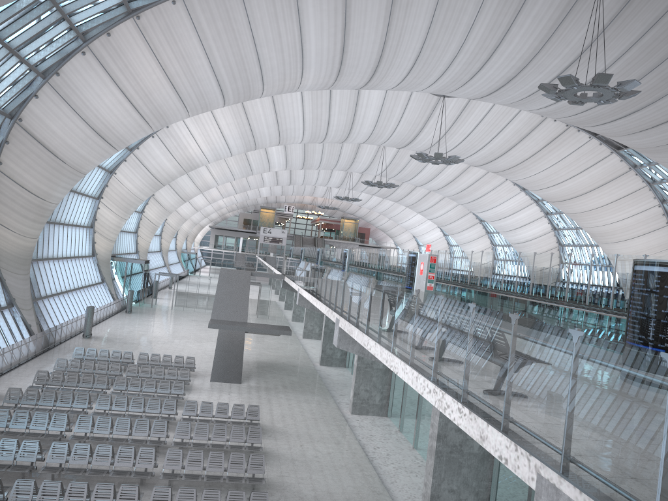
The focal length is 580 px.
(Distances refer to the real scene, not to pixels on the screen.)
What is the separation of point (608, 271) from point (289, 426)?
12.4 metres

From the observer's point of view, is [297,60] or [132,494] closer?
[132,494]

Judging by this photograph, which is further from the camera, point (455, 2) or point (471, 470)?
point (455, 2)

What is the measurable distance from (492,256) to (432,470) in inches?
343

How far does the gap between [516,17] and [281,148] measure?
1517 inches

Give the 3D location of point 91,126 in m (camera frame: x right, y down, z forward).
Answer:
(-11.38, -5.80, 27.16)

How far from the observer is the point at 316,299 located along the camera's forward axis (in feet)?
60.3

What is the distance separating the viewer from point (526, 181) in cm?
5326

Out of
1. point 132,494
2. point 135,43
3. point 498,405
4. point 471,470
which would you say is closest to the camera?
point 498,405

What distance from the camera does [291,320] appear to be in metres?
54.2

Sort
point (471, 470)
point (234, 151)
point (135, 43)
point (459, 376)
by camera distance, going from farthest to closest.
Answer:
point (234, 151)
point (135, 43)
point (471, 470)
point (459, 376)

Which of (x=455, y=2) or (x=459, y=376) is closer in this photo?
(x=459, y=376)

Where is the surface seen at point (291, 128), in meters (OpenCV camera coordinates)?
(-3.39, -9.85, 46.57)

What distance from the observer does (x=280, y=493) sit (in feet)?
50.0

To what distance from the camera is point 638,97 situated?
102ft

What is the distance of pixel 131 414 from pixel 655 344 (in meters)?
16.2

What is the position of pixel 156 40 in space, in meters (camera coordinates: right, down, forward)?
(-7.60, -9.00, 24.83)

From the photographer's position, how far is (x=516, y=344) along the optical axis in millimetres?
5065

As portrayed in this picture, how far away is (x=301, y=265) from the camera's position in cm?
2408

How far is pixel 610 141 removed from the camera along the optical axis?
149ft

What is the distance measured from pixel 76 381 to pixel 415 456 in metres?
12.8

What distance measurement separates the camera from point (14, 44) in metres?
20.6

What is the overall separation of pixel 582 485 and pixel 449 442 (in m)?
10.9
